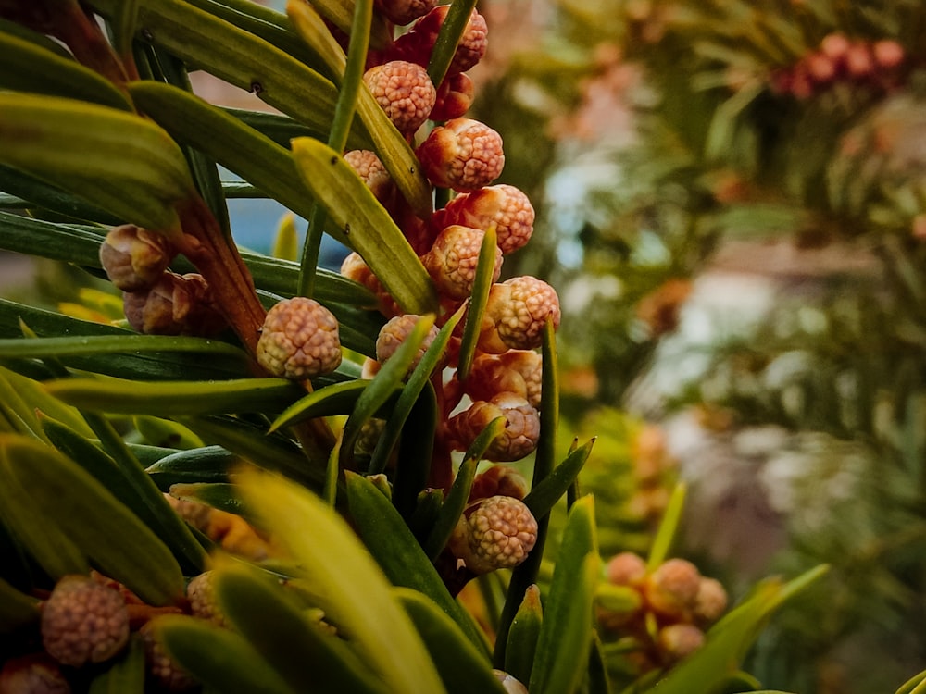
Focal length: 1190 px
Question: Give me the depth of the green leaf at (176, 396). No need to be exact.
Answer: 0.06m.

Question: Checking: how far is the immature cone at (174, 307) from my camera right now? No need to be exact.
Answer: 0.06m.

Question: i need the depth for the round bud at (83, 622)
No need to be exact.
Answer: 0.06m.

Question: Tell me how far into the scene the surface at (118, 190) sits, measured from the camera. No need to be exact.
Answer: 0.06m.

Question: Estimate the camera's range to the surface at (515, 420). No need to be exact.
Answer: 0.07m.

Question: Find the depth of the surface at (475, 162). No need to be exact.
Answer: 0.07m.

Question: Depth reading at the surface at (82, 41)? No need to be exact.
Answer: 0.06m.

